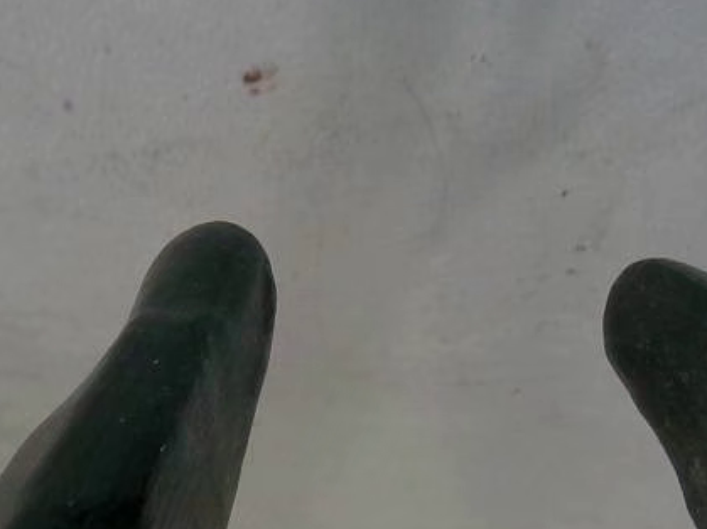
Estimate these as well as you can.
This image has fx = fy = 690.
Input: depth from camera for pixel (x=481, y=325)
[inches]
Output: 16.4 inches
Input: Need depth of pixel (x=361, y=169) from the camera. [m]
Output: 0.338 meters
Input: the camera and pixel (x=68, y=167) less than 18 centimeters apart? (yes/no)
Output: no
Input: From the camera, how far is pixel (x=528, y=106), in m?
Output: 0.302 meters
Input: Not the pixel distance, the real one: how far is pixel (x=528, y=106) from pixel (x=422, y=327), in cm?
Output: 16.7 centimeters
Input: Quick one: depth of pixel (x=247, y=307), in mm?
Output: 89 millimeters
